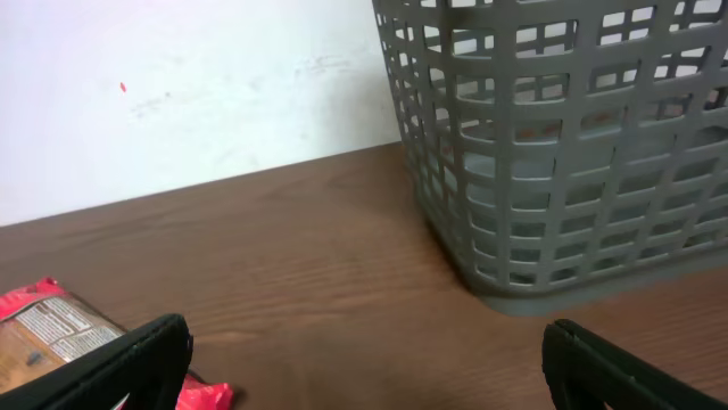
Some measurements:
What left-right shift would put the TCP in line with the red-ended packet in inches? Left: 10.1 inches.
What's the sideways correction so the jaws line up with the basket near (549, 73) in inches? Right: 3.3 inches.
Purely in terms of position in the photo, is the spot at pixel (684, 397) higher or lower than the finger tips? Lower.
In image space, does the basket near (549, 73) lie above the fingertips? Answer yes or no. Yes.
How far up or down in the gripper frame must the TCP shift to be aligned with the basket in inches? Up: 2.1 inches.
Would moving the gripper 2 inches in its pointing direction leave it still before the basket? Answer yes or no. Yes.
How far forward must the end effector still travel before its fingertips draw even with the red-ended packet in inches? 6.0 inches.
